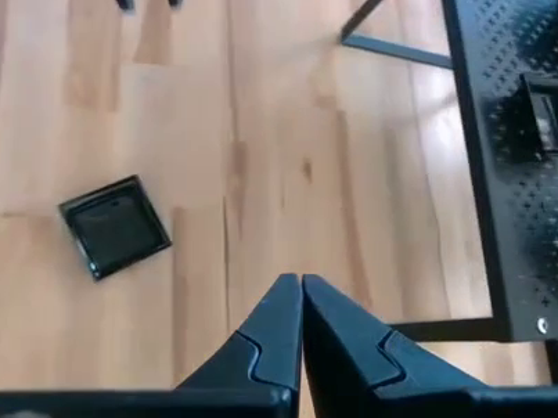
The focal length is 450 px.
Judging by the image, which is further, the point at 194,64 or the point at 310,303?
the point at 194,64

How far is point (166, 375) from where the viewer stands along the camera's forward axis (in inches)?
12.92

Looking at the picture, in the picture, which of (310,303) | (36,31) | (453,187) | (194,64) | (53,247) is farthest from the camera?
(453,187)

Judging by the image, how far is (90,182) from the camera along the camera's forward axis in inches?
13.52

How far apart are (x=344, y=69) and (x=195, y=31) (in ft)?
0.516

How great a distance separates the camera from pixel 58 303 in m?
0.312

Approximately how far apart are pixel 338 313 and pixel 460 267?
0.428 m

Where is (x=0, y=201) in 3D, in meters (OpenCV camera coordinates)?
(-0.198, -0.005, 0.314)

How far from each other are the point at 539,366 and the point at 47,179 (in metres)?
0.512

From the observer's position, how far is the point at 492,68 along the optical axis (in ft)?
1.092

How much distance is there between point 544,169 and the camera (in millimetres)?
326

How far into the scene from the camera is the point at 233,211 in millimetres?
385

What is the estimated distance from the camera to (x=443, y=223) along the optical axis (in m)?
0.478

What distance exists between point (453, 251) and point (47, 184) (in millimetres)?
386

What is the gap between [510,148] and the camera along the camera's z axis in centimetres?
31.6

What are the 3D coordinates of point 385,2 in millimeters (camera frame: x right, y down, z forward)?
(123, -240, 531)

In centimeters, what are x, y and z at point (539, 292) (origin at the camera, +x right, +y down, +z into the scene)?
(16.7, 5.4, 29.1)

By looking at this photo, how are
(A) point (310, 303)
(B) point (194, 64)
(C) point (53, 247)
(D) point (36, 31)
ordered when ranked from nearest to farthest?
(A) point (310, 303), (C) point (53, 247), (D) point (36, 31), (B) point (194, 64)

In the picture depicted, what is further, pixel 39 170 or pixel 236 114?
pixel 236 114

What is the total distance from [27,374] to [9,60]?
23.4 centimetres

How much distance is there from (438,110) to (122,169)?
35.5 centimetres

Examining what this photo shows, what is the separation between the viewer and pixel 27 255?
0.312 metres
